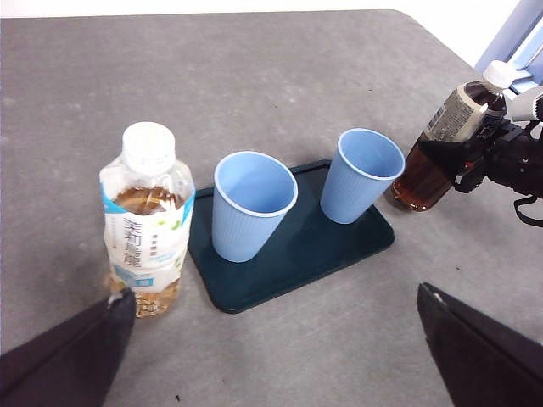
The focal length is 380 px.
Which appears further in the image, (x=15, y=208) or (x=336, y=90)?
(x=336, y=90)

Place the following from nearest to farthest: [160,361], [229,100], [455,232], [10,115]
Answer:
1. [160,361]
2. [10,115]
3. [455,232]
4. [229,100]

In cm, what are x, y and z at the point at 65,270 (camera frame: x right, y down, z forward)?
(-21.4, 6.7, 39.1)

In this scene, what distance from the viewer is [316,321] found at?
1.410ft

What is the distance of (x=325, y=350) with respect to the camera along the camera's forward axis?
16.20 inches

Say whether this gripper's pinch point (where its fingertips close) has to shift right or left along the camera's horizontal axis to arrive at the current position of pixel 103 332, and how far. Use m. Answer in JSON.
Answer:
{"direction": "left", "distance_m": 0.047}

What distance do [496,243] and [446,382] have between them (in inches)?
22.36

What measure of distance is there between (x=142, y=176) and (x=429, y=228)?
0.456 metres

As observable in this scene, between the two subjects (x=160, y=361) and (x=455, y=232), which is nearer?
(x=160, y=361)

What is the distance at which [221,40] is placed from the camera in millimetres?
739

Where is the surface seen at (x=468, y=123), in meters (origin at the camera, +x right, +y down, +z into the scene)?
(0.223, -0.094, 0.452)

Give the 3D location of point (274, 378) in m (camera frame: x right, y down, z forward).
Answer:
(-0.003, 0.171, 0.380)

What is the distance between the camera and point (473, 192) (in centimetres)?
65.9

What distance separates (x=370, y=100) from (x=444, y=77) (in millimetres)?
273

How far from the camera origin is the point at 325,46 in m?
0.840

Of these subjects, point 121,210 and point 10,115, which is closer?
point 121,210

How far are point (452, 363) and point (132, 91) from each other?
0.586 m

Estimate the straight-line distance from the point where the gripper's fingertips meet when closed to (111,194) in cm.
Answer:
17.3

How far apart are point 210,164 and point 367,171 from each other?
21.4 cm

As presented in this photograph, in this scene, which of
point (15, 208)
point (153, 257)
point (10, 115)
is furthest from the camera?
point (10, 115)

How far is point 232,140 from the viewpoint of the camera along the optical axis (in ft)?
1.891

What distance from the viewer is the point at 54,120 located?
1.654ft

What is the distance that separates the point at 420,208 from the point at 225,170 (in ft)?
1.033

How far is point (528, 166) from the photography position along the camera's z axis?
0.425 m

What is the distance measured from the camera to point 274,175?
414mm

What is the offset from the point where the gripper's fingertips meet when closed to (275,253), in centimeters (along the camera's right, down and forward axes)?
(-0.4, 3.1, 34.4)

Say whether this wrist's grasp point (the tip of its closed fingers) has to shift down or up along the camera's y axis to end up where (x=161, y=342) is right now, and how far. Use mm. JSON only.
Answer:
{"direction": "down", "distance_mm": 103}
